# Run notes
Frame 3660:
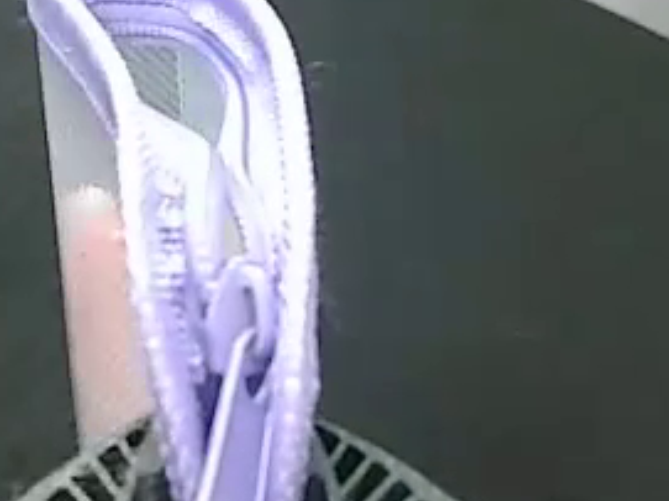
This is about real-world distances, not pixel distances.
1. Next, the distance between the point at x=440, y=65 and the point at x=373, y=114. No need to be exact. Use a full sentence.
The distance of the point at x=440, y=65 from the point at x=373, y=114 is about 4 cm.
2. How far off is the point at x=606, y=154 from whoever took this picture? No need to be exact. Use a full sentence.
The range from the camera to the point at x=606, y=154 is 44 cm.
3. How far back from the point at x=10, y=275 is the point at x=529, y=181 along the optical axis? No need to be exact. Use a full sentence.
From the viewpoint, the point at x=529, y=181 is farther than the point at x=10, y=275 by approximately 6 cm.
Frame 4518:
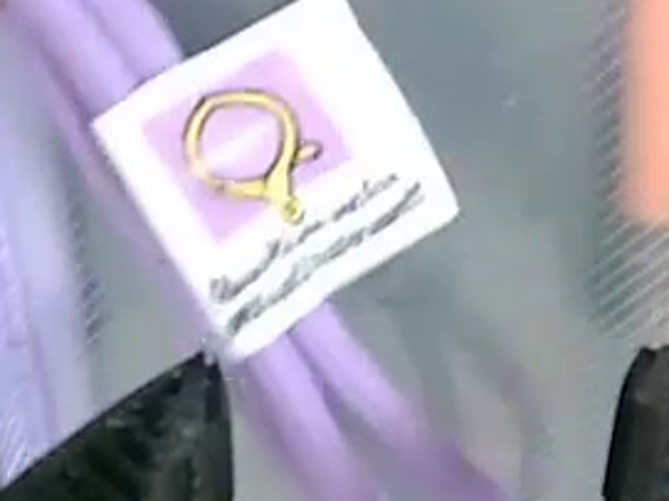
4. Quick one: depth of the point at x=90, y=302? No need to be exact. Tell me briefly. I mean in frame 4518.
The depth of the point at x=90, y=302 is 16 cm.
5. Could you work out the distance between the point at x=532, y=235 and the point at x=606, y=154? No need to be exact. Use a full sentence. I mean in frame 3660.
The segment joining the point at x=532, y=235 and the point at x=606, y=154 has a length of 5 cm.
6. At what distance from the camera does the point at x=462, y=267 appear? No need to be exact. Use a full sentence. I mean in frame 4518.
From the lens, the point at x=462, y=267 is about 17 cm away.
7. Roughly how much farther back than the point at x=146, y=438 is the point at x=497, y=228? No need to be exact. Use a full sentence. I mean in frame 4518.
How much farther the point at x=497, y=228 is than the point at x=146, y=438 from the camera: 5 cm.
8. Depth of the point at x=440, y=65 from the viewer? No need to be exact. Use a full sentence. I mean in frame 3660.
The picture puts the point at x=440, y=65 at a depth of 44 cm.
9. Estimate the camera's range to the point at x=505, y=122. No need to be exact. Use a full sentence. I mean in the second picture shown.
The z-distance from the camera to the point at x=505, y=122 is 16 cm.
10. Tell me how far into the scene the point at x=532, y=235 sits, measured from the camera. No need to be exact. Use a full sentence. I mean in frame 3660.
The range from the camera to the point at x=532, y=235 is 41 cm.
